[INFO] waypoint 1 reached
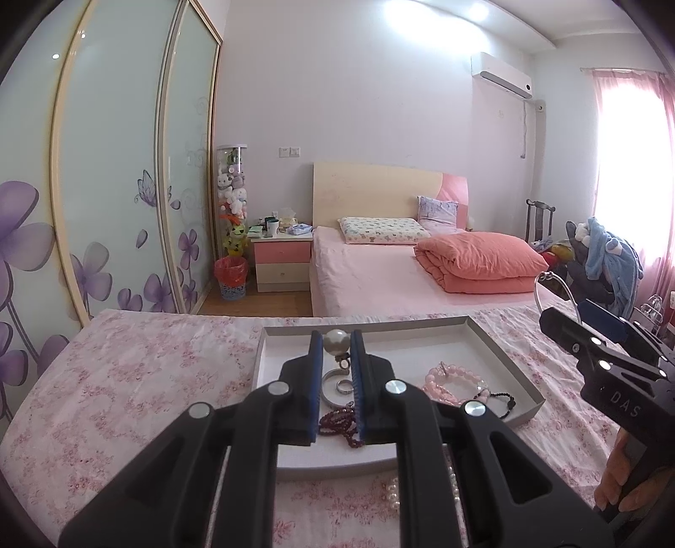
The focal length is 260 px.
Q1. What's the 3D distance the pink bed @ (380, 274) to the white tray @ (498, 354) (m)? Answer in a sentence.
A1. The distance from the pink bed @ (380, 274) to the white tray @ (498, 354) is 1.08 m.

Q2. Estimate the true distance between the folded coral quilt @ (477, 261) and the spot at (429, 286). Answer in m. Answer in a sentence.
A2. distance from the folded coral quilt @ (477, 261) to the spot at (429, 286) is roughly 0.28 m

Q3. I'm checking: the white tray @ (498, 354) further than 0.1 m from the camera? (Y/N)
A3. Y

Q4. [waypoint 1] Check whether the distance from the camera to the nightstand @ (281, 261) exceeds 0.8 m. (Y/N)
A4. Y

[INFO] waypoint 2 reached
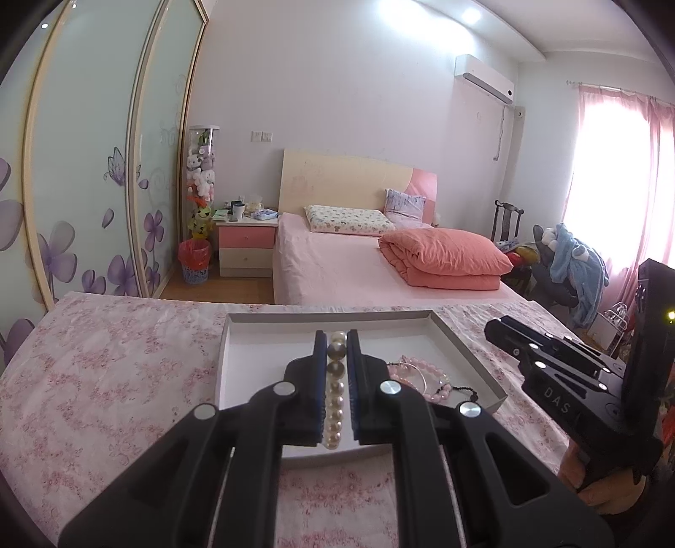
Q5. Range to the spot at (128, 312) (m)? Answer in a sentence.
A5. In this image, the depth of the spot at (128, 312) is roughly 0.32 m.

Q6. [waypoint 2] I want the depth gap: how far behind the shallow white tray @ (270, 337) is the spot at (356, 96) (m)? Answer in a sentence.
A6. Behind the shallow white tray @ (270, 337), at a greater camera distance, sits the spot at (356, 96), by 1.53 m.

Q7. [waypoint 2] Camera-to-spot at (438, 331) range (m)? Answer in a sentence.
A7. The spot at (438, 331) appears at a camera distance of 0.39 m.

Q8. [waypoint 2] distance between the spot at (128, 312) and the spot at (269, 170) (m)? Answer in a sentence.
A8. Measured in 3D, the distance from the spot at (128, 312) to the spot at (269, 170) is 1.92 m.

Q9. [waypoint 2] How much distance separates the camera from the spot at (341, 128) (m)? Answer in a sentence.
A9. The distance from the camera to the spot at (341, 128) is 1.97 m.

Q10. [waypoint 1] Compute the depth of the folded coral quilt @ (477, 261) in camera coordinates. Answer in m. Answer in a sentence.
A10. In camera coordinates, the folded coral quilt @ (477, 261) has a depth of 1.13 m.

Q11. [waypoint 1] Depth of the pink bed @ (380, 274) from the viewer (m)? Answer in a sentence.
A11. In camera coordinates, the pink bed @ (380, 274) has a depth of 1.38 m.

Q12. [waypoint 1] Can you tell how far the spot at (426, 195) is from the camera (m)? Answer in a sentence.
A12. The spot at (426, 195) is at a depth of 2.18 m.

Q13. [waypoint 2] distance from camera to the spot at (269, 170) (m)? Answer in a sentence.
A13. Looking through the camera, the spot at (269, 170) is about 1.99 m away.

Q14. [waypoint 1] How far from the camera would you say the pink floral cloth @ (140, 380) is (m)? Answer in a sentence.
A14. The pink floral cloth @ (140, 380) has a depth from the camera of 0.25 m.

